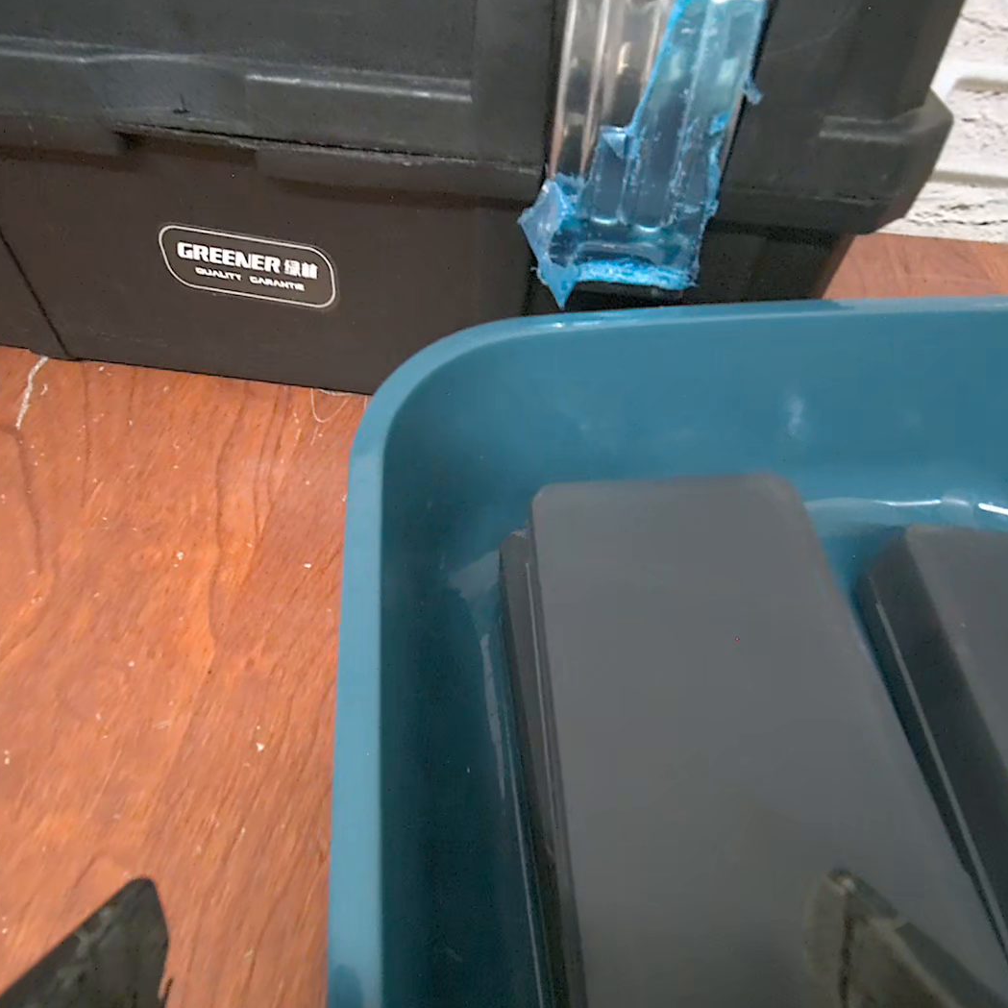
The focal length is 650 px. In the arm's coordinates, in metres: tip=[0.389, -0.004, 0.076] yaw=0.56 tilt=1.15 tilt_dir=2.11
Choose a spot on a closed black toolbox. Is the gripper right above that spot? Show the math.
Closed black toolbox: at (241, 178)
Going straight down, the gripper lands at: (482, 978)
Offset right in the picture ≈ -0.077 m
Offset up in the picture ≈ 0.173 m
Picture right, in the arm's axes = (cos(yaw), sin(yaw)) = (cos(0.56), sin(0.56)) = (0.847, 0.531)
Picture up, in the arm's axes = (-sin(yaw), cos(yaw)) = (-0.531, 0.847)
Move = offset right * picture right + offset up * picture up = -0.077 * (0.847, 0.531) + 0.173 * (-0.531, 0.847) = (-0.157, 0.106) m
Target = tip + move = (0.389, -0.004) + (-0.157, 0.106) = (0.232, 0.102) m
Distance to move = sqrt((-0.157)^2 + 0.106^2) = 0.189 m
Lined up (within 0.02 m)? 0.189 >= 0.02, so no
